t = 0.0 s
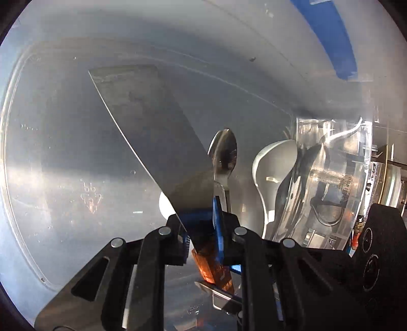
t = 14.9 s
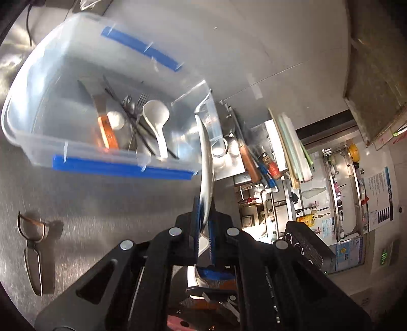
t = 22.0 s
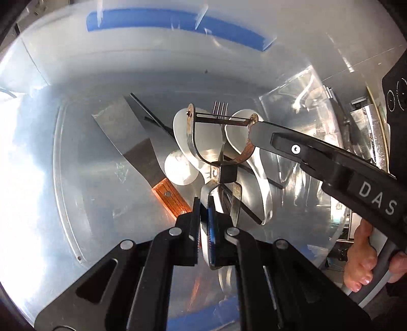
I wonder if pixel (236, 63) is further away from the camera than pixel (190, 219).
yes
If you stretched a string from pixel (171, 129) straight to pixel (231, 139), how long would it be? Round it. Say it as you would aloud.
nine centimetres
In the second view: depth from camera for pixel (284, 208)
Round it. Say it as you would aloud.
two hundred fifteen centimetres
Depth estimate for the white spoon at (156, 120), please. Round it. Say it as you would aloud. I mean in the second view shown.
thirty-eight centimetres
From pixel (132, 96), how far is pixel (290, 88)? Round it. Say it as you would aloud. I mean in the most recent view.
twenty-seven centimetres
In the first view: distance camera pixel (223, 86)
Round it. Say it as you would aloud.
thirteen centimetres
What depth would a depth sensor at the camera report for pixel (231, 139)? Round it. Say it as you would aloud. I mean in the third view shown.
twenty-three centimetres
